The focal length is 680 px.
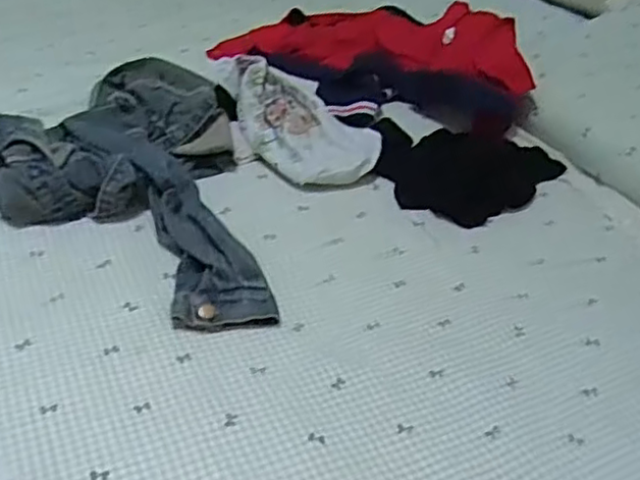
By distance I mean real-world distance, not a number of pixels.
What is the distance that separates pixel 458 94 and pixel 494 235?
29.4 cm

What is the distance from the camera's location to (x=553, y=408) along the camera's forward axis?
624 mm

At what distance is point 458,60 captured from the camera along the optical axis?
103.4cm

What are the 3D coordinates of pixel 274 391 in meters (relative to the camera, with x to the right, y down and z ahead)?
(-0.040, 0.135, 0.607)

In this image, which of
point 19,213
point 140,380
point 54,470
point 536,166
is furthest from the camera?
point 536,166

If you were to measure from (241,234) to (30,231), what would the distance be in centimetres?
23.1

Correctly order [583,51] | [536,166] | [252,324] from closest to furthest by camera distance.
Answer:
[252,324] → [536,166] → [583,51]

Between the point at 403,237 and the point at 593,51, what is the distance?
56.5 centimetres

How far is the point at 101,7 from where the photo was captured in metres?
1.330

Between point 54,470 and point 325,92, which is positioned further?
point 325,92

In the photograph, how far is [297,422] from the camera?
1.911ft

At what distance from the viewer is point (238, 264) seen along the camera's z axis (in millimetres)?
704

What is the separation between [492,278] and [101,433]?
0.453 m

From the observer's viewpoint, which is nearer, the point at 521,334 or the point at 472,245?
the point at 521,334

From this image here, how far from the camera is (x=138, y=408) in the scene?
0.574 meters

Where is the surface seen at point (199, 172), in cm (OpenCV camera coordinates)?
(-15.8, -8.8, 88.8)

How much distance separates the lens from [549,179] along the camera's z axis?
97.6cm

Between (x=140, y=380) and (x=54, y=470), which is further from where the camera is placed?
(x=140, y=380)

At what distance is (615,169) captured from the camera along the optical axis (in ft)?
3.149

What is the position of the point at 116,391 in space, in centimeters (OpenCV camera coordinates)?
(-17.5, 13.1, 58.5)

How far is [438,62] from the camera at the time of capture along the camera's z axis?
1.062 metres

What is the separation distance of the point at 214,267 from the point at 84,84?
0.490 m

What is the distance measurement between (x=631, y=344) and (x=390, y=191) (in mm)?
348
